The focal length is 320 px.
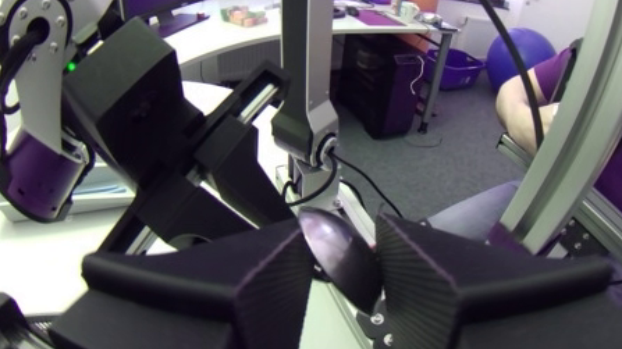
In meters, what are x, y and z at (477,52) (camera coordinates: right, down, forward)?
(1.781, -1.289, 2.852)

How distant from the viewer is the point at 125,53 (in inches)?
3.74

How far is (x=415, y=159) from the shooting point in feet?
5.828

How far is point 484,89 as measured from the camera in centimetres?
263.8

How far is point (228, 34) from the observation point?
1.193m

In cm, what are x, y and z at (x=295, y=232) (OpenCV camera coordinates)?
(-0.4, 1.5, 7.9)

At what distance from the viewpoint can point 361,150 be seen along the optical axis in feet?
5.956

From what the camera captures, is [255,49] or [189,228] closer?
[189,228]

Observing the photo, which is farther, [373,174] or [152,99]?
[373,174]

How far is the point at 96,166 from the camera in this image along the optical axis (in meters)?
0.475

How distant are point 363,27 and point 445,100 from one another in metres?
1.311

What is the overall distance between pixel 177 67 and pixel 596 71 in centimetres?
16.8

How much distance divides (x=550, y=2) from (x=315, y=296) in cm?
339.6

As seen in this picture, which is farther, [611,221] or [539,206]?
[611,221]

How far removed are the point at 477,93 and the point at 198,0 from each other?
245.0 centimetres

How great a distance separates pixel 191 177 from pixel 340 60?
236.9 centimetres

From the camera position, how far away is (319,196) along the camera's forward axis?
0.449m

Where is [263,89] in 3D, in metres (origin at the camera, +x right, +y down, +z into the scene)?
(-0.029, -0.049, 0.180)

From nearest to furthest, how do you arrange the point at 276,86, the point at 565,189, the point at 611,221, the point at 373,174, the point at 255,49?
the point at 565,189 → the point at 276,86 → the point at 611,221 → the point at 373,174 → the point at 255,49

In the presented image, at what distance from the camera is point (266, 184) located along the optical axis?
0.152 meters

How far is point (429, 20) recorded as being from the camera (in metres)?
1.558

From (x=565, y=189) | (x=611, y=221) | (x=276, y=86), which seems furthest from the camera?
(x=611, y=221)

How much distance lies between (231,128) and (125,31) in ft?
0.230
